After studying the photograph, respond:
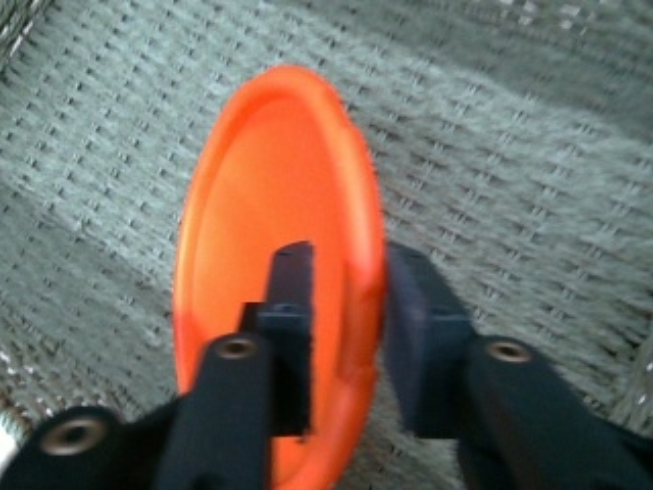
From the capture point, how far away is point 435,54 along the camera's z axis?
0.22 meters

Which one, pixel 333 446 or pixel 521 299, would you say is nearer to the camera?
pixel 333 446

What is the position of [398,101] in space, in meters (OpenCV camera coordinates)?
(0.035, -0.071, 0.220)

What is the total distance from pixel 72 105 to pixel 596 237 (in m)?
0.29

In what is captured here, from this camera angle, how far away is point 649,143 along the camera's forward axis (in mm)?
194

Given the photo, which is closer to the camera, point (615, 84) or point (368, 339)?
point (368, 339)

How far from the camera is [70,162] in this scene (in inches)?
9.85

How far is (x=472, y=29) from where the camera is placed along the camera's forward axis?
0.22 m

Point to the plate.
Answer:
[278, 246]

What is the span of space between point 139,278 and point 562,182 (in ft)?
0.68

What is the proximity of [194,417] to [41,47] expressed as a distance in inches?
12.15

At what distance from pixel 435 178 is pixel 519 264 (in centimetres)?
5.3

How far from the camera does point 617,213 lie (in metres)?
0.19

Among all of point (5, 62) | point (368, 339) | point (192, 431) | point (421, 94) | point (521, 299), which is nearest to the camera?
point (192, 431)

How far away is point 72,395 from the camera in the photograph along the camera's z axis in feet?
0.62

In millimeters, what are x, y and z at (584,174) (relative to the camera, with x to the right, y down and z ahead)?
(111, -30, 197)

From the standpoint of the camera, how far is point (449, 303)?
0.251ft

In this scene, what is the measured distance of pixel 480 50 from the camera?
21.6 centimetres
